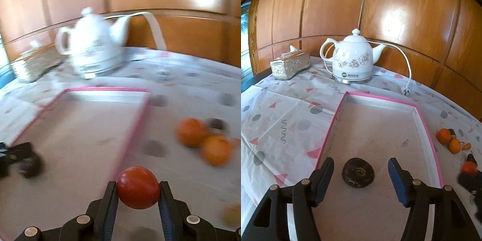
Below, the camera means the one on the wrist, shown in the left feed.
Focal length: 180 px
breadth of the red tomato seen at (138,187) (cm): 2.7
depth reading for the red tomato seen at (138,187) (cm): 10.4
